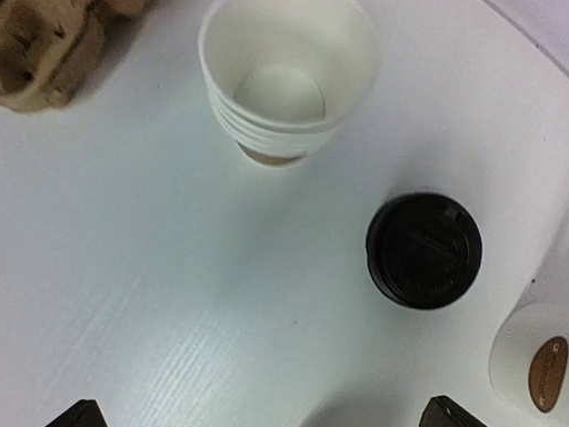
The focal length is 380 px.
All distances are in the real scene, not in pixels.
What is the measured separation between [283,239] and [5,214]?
0.843 ft

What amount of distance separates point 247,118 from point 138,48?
0.213 meters

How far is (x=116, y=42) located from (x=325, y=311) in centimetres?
30.5

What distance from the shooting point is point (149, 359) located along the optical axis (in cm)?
28.3

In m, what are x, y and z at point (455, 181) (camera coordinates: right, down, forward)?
(0.152, -0.029, 0.317)

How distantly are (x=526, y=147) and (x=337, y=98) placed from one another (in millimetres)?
238

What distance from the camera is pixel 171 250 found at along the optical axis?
294 mm

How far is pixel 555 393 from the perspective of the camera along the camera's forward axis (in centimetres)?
20.7

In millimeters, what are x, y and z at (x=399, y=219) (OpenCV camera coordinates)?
(84, 4, 271)

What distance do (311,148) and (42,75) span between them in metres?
0.200

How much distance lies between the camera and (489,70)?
33.3 centimetres

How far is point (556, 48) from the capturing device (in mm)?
349

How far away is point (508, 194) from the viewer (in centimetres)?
32.0

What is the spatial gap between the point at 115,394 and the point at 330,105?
28.5 centimetres

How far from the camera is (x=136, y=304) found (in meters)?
0.287

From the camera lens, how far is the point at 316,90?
0.834 ft

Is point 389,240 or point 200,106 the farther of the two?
point 200,106

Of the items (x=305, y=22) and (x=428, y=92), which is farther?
(x=428, y=92)

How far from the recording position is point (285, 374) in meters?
0.290

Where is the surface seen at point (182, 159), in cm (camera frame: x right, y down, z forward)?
(-8.3, -4.4, 30.3)

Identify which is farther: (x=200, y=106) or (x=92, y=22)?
(x=200, y=106)

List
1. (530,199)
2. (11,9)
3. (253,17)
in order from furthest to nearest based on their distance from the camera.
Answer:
(530,199) → (11,9) → (253,17)

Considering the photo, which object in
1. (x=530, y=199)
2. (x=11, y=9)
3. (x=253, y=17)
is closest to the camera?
(x=253, y=17)
